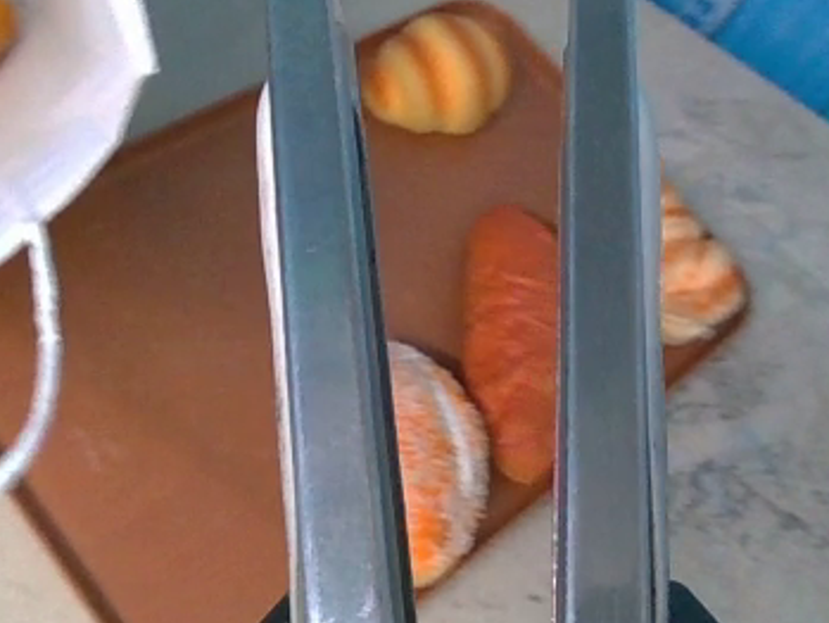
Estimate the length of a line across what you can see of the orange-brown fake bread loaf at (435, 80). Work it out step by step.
Physical size ≈ 6.7 cm
Edge pixels: (435, 13), (435, 131)
Size in the image = 131 − 13 = 118 px
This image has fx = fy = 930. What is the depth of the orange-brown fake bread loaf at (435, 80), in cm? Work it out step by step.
Distance = focal length × physical size / size in the image = 930 × 6.7 / 118 = 52.8 cm
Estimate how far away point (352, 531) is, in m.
0.078
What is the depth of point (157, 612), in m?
0.390
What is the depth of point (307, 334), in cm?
8.3
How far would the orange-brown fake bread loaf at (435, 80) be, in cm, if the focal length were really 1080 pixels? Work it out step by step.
Distance = focal length × physical size / size in the image = 1080 × 6.7 / 118 = 61.3 cm
